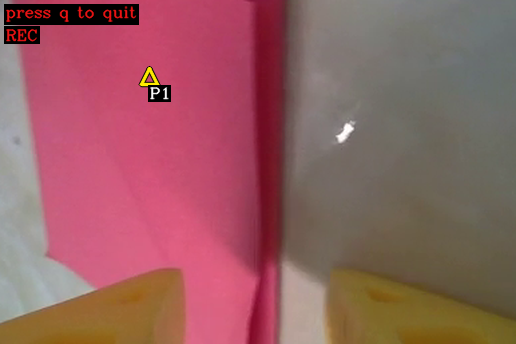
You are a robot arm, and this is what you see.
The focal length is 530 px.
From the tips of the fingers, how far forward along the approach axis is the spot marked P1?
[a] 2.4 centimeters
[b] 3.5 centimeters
b
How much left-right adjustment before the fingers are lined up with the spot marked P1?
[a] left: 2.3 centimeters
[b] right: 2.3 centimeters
a
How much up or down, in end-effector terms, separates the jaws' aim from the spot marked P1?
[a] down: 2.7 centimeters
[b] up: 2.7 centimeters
b
